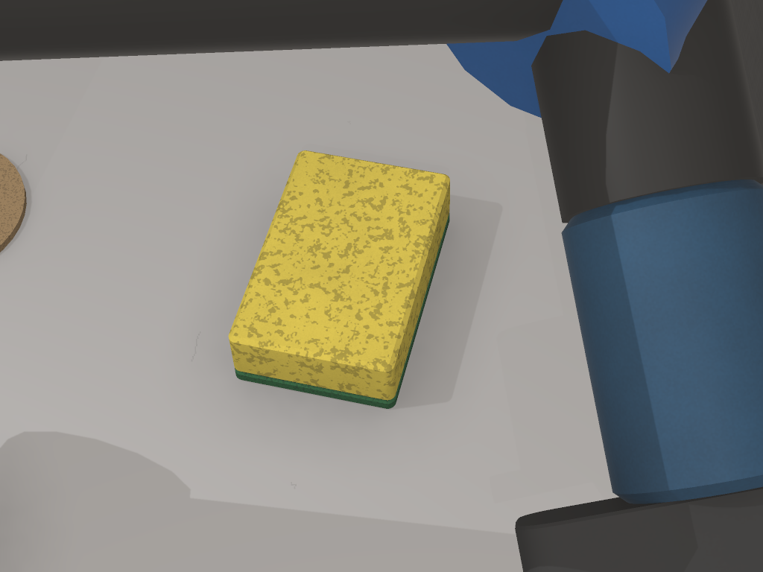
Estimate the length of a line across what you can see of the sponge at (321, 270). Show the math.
Real span ≈ 7.7 cm
Endpoints: (260, 252), (425, 301)
Span in the image = √((425 − 260)² + (301 − 252)²) = 172 px
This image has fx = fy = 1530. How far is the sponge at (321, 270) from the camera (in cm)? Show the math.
Depth = focal length × real span / span in the image = 1530 × 7.7 / 172 = 68.5 cm
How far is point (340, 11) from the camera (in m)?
0.338
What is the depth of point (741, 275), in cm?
36.0
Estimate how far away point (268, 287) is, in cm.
67.1
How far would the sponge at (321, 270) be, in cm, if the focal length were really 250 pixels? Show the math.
Depth = focal length × real span / span in the image = 250 × 7.7 / 172 = 11.2 cm
